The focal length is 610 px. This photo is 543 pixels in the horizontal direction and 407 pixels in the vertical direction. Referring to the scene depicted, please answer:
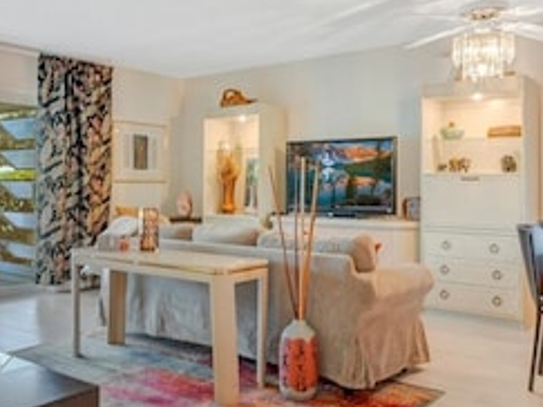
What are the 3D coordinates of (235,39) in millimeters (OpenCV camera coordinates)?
(-376, -1535, 5820)

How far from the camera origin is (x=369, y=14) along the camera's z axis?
5.05 m

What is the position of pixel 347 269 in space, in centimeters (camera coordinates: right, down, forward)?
(37, 35, 324)

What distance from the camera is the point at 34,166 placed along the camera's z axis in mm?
6150

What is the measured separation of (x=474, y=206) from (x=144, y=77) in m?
4.01

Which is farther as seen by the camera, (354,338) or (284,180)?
(284,180)

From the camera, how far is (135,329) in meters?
4.21

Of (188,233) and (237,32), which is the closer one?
(188,233)

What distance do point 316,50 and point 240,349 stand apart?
3.70m

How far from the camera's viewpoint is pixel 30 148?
6.16 m

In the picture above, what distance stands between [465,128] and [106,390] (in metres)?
4.14

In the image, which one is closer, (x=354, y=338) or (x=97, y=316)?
(x=354, y=338)

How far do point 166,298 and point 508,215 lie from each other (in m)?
2.98

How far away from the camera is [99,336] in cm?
430

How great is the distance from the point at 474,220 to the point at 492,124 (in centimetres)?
93

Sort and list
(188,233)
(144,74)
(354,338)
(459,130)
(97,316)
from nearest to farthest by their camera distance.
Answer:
(354,338), (188,233), (97,316), (459,130), (144,74)

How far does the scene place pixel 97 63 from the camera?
21.6 feet

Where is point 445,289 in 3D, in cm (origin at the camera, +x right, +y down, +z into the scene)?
(148, 76, 553)

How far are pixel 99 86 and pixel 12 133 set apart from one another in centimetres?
109

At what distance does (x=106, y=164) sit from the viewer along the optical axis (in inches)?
262

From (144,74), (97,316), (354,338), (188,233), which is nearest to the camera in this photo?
(354,338)

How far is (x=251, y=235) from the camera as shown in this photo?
149 inches

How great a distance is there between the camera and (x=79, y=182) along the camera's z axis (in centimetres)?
633
